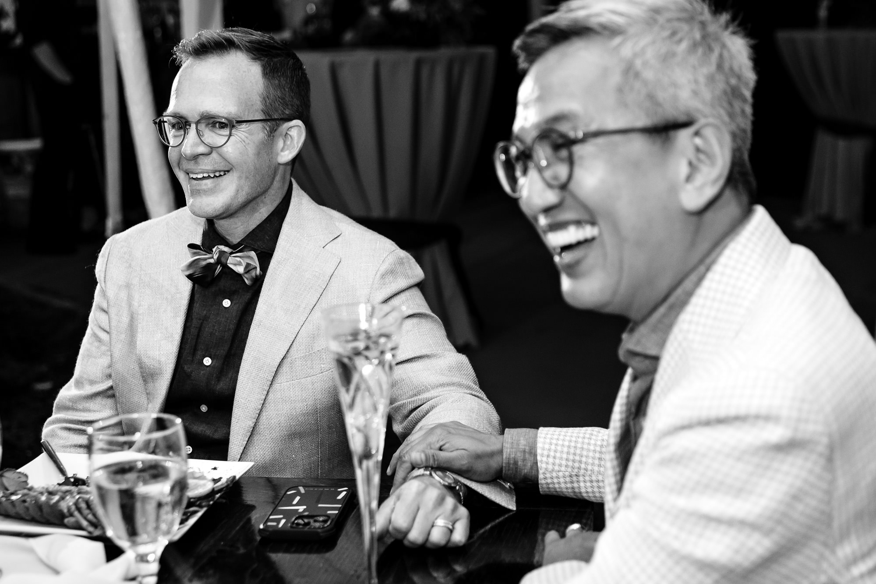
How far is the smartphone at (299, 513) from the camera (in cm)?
177.5
